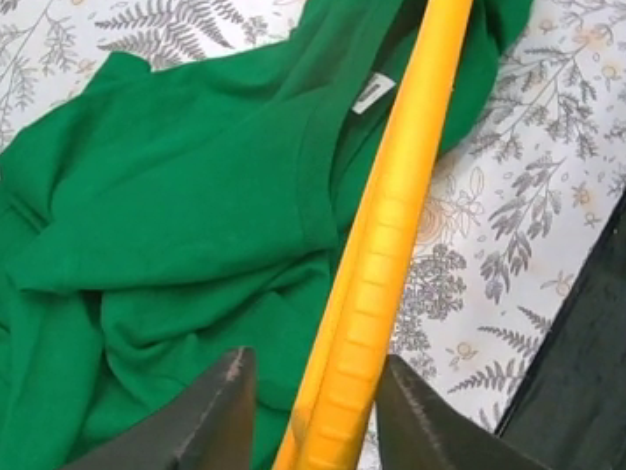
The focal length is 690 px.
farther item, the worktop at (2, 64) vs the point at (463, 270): The worktop at (2, 64).
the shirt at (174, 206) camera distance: 15.2 inches.
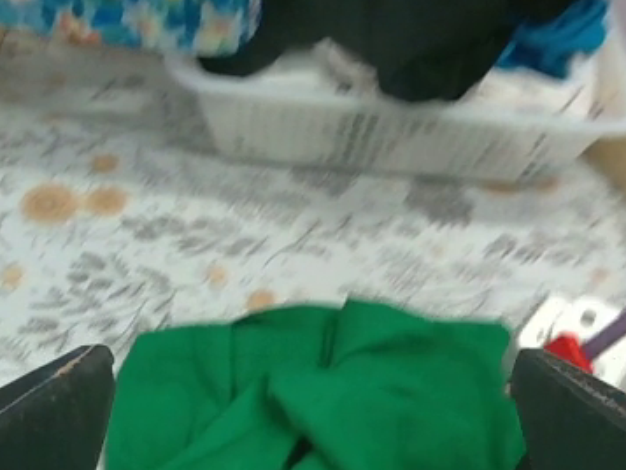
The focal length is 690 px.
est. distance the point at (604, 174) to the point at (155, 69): 16.0 inches.
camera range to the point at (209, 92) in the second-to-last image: 18.5 inches.
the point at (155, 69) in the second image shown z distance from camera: 24.3 inches.
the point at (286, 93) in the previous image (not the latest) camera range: 16.9 inches.
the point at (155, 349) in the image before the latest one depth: 14.2 inches.
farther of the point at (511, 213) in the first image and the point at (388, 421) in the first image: The point at (511, 213) in the first image.
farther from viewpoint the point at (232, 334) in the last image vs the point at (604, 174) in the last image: The point at (604, 174) in the last image.
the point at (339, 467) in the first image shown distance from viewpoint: 5.1 inches.
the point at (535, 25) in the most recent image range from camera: 19.9 inches.
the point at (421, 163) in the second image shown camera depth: 21.7 inches.
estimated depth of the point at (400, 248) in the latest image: 20.7 inches.
